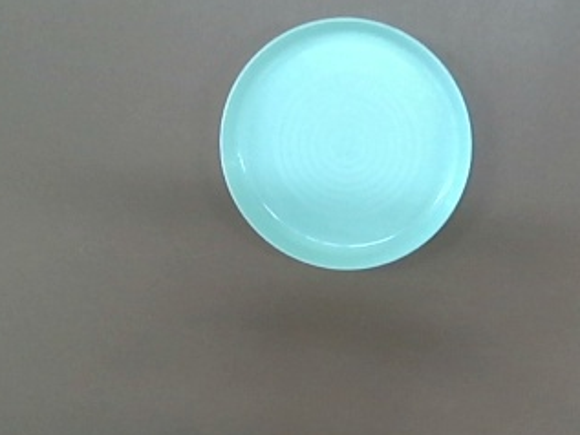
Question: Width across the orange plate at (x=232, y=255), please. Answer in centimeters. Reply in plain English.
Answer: I can't tell, because I don't see any orange plate.

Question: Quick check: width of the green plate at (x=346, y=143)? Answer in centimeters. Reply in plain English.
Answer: The true width of the green plate at (x=346, y=143) is 18.6cm.

